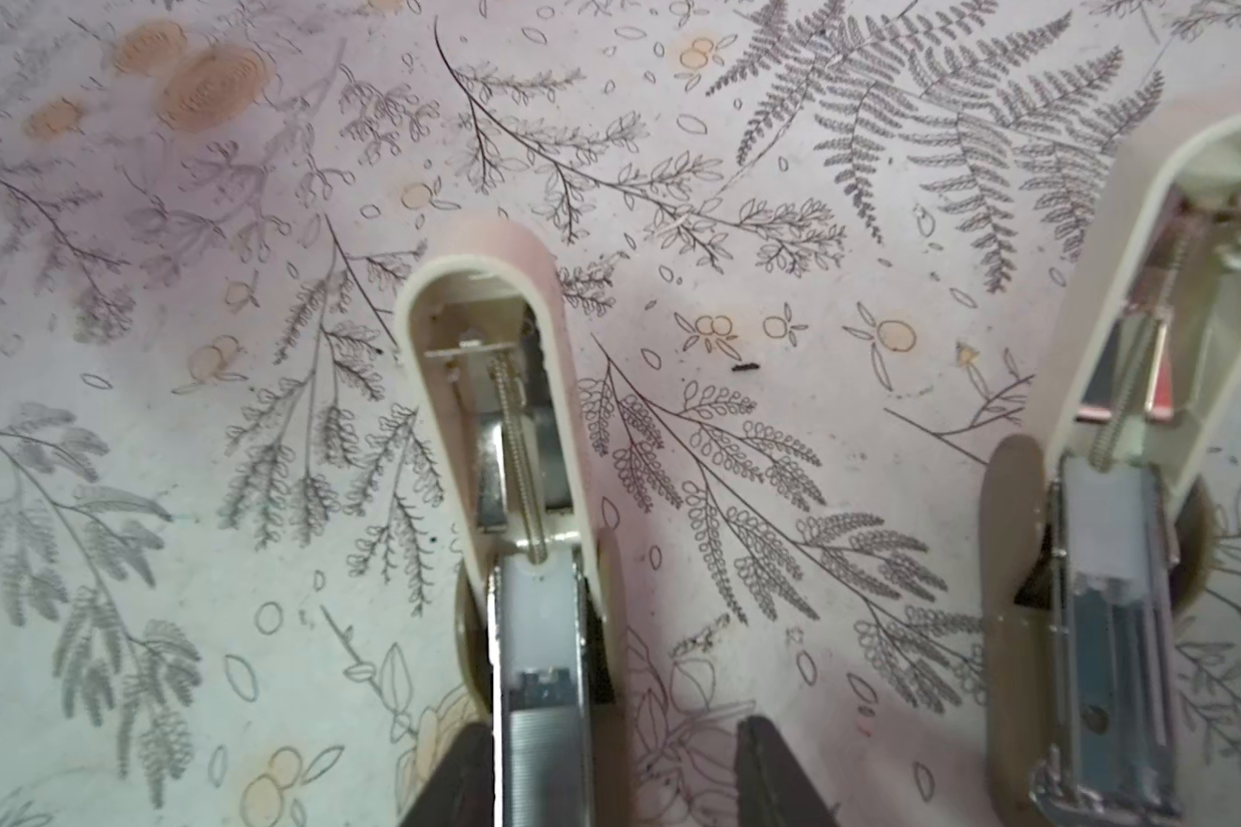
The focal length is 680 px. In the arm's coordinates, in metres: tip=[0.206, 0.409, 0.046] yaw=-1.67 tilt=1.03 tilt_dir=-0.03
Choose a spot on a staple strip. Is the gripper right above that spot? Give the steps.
Staple strip: at (547, 780)
Where the gripper would land: (625, 770)
Offset right in the image: about -0.012 m
Offset up in the image: about -0.001 m
Image right, in the arm's axes = (cos(yaw), sin(yaw)) = (cos(-1.67), sin(-1.67)) = (-0.099, -0.995)
Image up, in the arm's axes = (-sin(yaw), cos(yaw)) = (0.995, -0.099)
Move = offset right * image right + offset up * image up = -0.012 * (-0.099, -0.995) + (-0.001) * (0.995, -0.099) = (0.000, 0.012) m
Goal = tip + move = (0.206, 0.409) + (0.000, 0.012) = (0.206, 0.421) m
Distance to move = sqrt(0.000^2 + 0.012^2) = 0.012 m
Lined up (within 0.02 m)? 0.012 < 0.02, so yes
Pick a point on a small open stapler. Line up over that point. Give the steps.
Small open stapler: at (541, 624)
Where the gripper would land: (625, 770)
Offset right in the image: about -0.013 m
Offset up in the image: about 0.021 m
Image right, in the arm's axes = (cos(yaw), sin(yaw)) = (cos(-1.67), sin(-1.67)) = (-0.099, -0.995)
Image up, in the arm's axes = (-sin(yaw), cos(yaw)) = (0.995, -0.099)
Move = offset right * image right + offset up * image up = -0.013 * (-0.099, -0.995) + 0.021 * (0.995, -0.099) = (0.022, 0.011) m
Goal = tip + move = (0.206, 0.409) + (0.022, 0.011) = (0.228, 0.420) m
Distance to move = sqrt(0.022^2 + 0.011^2) = 0.025 m
Lined up before moving (within 0.02 m)? 0.025 >= 0.02, so no
